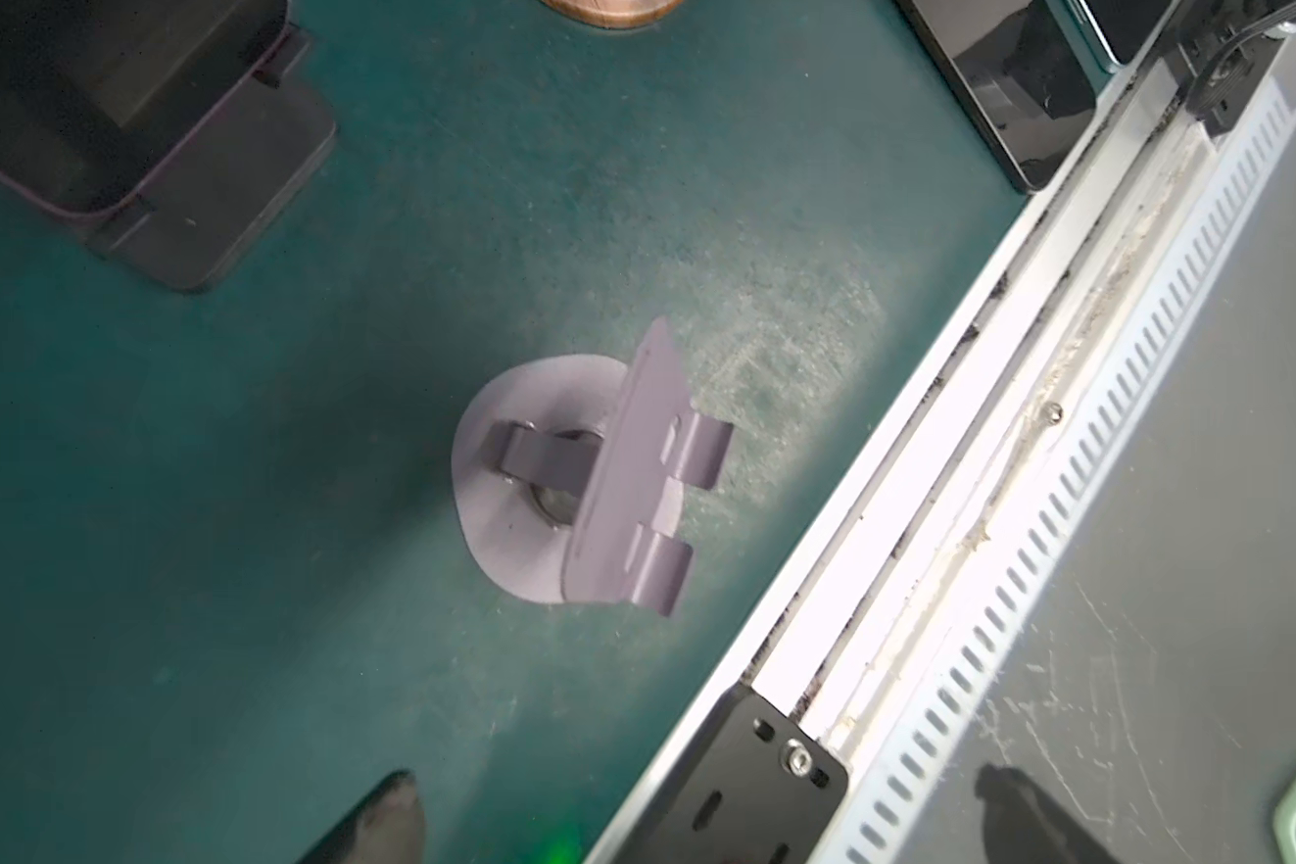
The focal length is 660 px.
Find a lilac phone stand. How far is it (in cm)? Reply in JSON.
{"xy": [600, 472], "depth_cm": 13.7}
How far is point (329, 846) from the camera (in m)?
0.08
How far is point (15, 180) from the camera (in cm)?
13.1
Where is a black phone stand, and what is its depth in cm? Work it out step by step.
Position in the image: (188, 223)
Edges: (138, 270), (317, 92)
Span in pixels = sqrt((317 - 138)^2 + (270 - 92)^2) = 252 px
Actual span: about 7.0 cm
Distance from the camera = focal length * actual span / span in pixels = 660 * 7.0 / 252 = 18.3 cm
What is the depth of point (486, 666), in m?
0.23
